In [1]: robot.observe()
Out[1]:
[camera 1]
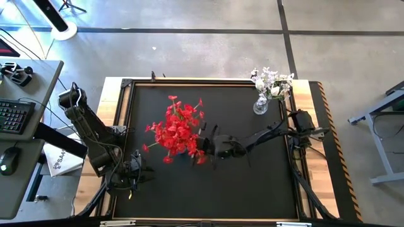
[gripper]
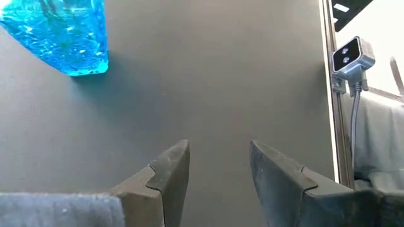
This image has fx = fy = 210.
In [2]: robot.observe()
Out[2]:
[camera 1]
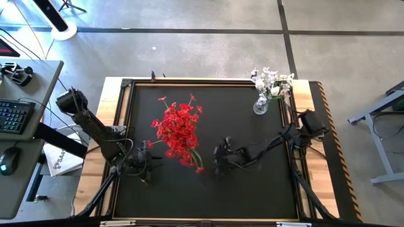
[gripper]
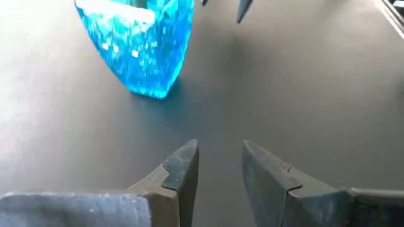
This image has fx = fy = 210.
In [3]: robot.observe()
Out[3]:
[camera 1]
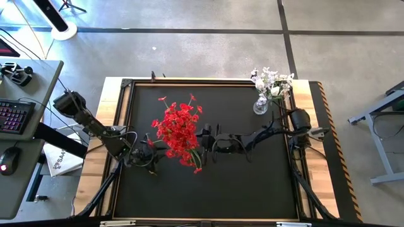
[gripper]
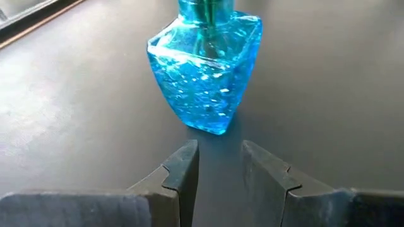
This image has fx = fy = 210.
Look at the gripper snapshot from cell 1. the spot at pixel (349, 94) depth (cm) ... 30
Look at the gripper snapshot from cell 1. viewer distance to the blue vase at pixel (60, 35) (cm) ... 16
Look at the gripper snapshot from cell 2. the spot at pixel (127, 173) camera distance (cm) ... 16
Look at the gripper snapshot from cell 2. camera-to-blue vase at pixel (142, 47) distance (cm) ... 15
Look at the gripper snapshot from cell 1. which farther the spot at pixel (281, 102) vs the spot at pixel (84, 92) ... spot at pixel (281, 102)
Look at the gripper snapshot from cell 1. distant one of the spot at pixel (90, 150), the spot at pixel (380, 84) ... spot at pixel (380, 84)
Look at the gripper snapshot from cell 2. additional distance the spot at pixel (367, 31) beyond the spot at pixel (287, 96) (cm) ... 10
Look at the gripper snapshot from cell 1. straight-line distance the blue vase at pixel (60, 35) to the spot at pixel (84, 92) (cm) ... 8
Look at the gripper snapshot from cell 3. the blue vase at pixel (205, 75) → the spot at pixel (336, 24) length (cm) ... 32
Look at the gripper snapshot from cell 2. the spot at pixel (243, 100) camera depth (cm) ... 21
